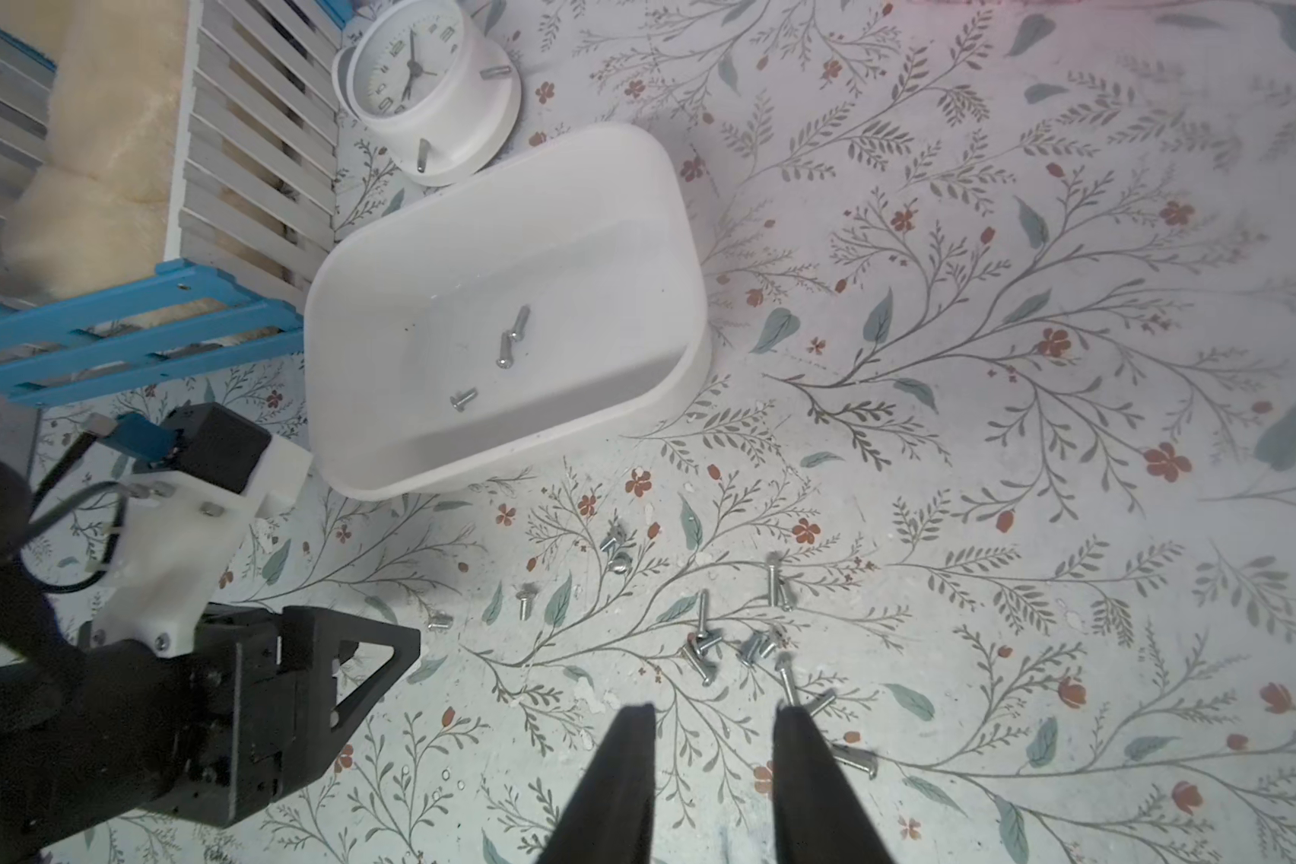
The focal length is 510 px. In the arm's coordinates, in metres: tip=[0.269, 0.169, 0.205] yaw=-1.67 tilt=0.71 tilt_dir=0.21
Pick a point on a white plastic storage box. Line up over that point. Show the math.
White plastic storage box: at (383, 262)
Where the gripper would land: (803, 623)
Offset right in the image: about -0.259 m
Offset up in the image: about 0.206 m
Image right, in the arm's axes = (cos(yaw), sin(yaw)) = (cos(-1.67), sin(-1.67)) = (-0.099, -0.995)
Image up, in the arm's axes = (-sin(yaw), cos(yaw)) = (0.995, -0.099)
Move = offset right * image right + offset up * image up = -0.259 * (-0.099, -0.995) + 0.206 * (0.995, -0.099) = (0.231, 0.237) m
Goal = tip + move = (0.269, 0.169) + (0.231, 0.237) = (0.500, 0.406) m
Distance to move = sqrt(0.231^2 + 0.237^2) = 0.331 m
Lined up before moving (within 0.02 m)? 0.331 >= 0.02, so no
